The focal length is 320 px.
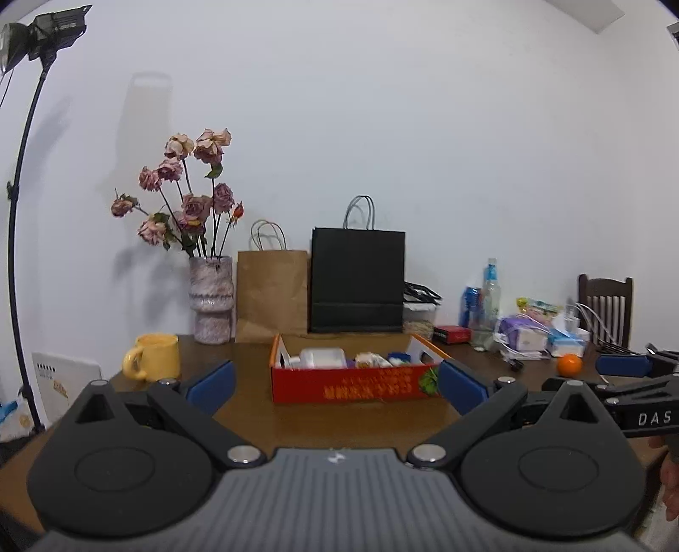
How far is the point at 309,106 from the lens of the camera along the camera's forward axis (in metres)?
0.887

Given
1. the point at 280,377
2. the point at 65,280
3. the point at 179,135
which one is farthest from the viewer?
the point at 65,280

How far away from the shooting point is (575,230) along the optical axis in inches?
40.59

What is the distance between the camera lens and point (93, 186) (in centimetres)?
82.5

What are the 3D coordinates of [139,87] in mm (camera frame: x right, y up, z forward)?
(-714, 704, 806)

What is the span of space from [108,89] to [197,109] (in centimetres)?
44.9

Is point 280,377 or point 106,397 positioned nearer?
point 106,397

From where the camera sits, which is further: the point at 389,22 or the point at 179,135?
the point at 389,22

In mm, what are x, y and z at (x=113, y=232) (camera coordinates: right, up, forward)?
(-752, 172, 853)

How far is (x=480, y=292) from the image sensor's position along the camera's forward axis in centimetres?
95.7

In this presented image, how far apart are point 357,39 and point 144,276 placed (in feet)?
3.563

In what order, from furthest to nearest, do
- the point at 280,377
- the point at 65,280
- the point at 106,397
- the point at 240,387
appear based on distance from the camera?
the point at 65,280, the point at 240,387, the point at 280,377, the point at 106,397

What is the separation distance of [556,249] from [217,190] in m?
1.201

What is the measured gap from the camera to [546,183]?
998mm

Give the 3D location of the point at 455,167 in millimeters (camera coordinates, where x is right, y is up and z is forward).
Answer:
(389, 387, 955)

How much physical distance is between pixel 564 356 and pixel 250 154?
1019mm

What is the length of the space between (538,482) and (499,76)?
54.46 inches

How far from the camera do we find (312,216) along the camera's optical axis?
3.030 feet

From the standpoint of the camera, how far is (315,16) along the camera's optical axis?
84.9 cm

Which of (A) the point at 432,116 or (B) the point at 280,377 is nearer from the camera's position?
(B) the point at 280,377

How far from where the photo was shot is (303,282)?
86.6 cm

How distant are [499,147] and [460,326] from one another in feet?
2.155

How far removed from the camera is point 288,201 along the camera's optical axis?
2.990 feet
